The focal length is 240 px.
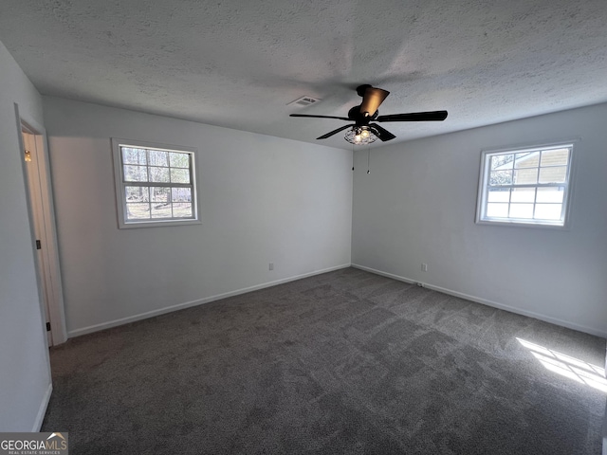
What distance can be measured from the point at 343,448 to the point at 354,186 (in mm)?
4551

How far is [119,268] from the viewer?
115 inches

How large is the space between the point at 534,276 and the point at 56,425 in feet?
16.3

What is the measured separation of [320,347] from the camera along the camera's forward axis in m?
2.52

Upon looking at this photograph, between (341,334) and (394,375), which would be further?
(341,334)

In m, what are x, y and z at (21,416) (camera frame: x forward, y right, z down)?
(1.39, -1.65, 1.10)

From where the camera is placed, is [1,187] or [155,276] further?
[155,276]

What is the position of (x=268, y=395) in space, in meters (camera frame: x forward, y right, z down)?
(1.90, -0.28, 1.34)

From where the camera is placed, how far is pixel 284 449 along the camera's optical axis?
1.49m

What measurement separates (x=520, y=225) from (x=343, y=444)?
11.2ft

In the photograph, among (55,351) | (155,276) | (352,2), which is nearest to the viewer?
(352,2)

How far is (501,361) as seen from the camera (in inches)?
90.7

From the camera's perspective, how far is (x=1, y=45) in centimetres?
156

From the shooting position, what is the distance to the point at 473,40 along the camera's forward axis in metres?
1.56

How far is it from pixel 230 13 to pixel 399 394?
2856 millimetres

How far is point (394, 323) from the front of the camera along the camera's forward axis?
9.82 feet

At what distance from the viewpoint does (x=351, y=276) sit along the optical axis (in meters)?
4.80

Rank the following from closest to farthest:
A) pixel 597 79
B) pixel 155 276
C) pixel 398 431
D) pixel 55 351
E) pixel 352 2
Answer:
pixel 352 2
pixel 398 431
pixel 597 79
pixel 55 351
pixel 155 276

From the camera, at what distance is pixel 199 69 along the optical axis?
1.93 meters

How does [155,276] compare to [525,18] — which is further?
[155,276]

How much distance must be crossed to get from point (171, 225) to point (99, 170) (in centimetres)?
97

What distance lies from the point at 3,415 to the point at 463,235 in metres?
4.79

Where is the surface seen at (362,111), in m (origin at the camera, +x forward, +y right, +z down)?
(2.22, 0.55, -1.08)
